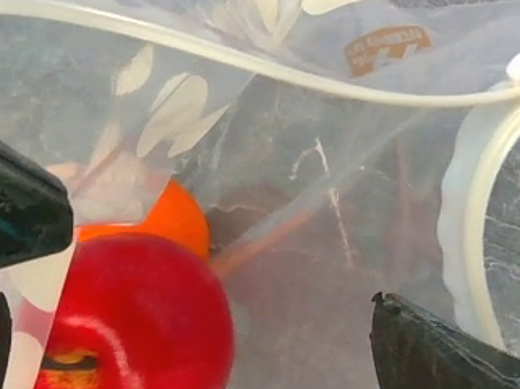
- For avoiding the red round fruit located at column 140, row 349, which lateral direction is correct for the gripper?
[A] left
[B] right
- [B] right
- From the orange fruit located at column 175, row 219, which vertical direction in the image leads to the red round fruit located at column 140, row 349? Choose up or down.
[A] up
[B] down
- [B] down
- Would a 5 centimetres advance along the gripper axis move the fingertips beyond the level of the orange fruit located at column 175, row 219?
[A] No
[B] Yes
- [A] No
